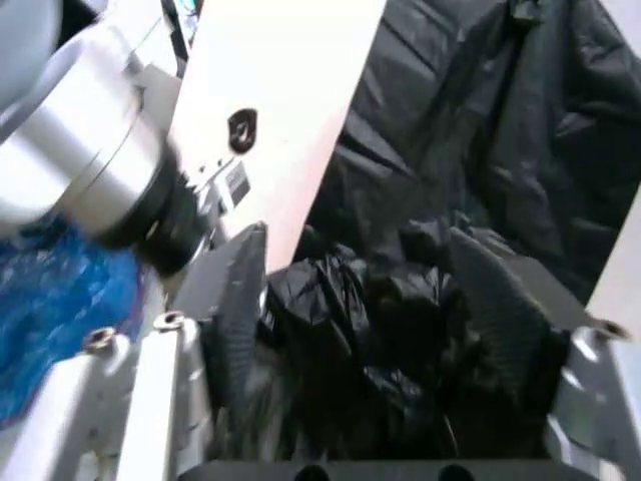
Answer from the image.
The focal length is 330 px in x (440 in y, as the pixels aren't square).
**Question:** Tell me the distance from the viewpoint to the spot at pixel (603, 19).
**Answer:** ~0.342 meters

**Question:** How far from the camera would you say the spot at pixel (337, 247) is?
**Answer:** ~0.420 meters

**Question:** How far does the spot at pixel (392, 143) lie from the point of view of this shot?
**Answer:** ~0.390 meters

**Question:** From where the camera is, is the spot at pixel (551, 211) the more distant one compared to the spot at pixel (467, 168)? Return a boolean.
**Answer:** False

